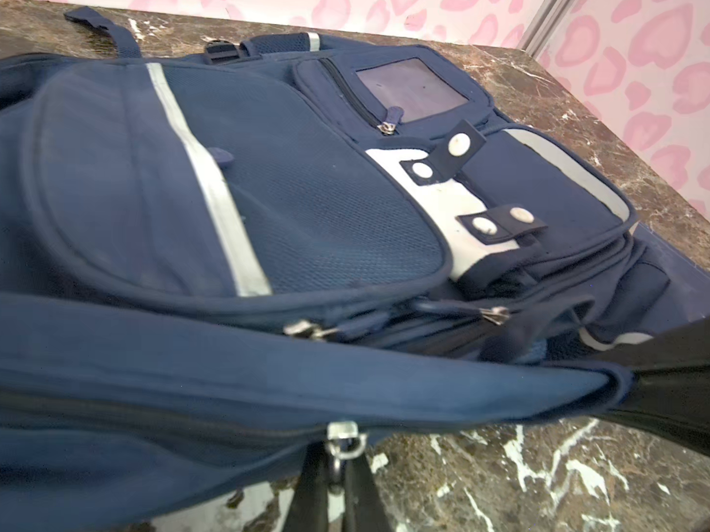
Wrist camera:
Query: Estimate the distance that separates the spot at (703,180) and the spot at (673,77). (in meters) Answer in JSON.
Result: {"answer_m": 0.148}
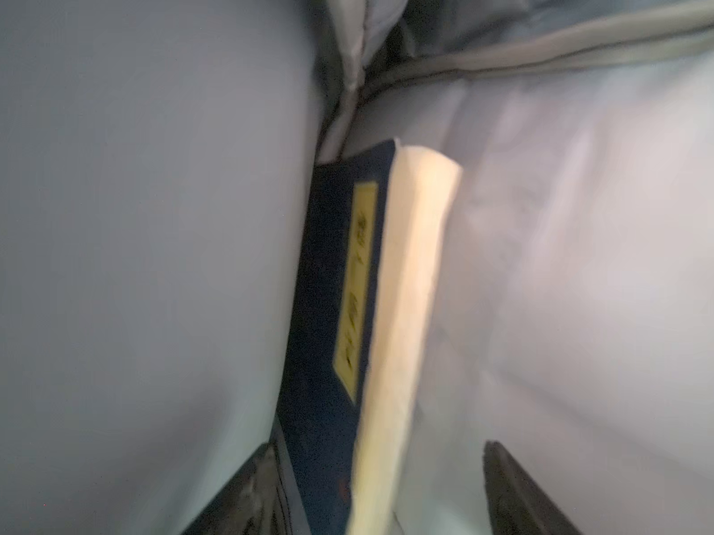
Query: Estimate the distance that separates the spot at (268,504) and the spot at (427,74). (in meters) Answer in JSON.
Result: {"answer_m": 0.167}
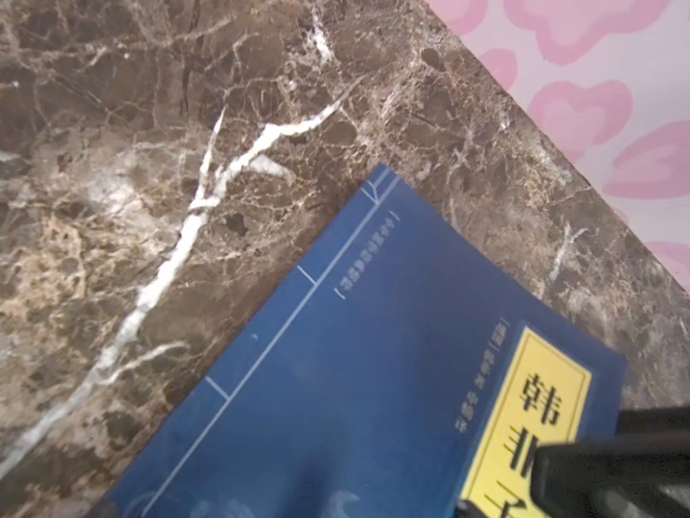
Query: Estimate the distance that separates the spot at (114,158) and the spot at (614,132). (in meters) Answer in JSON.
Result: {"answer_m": 0.346}
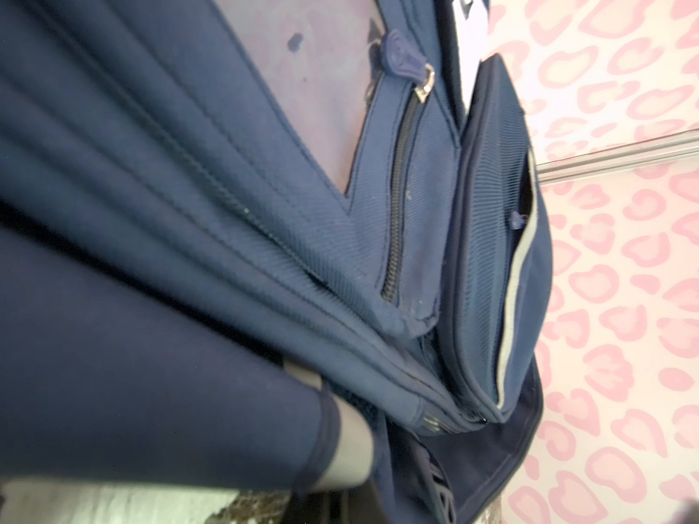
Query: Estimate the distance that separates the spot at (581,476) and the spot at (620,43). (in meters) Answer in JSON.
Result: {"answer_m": 0.637}
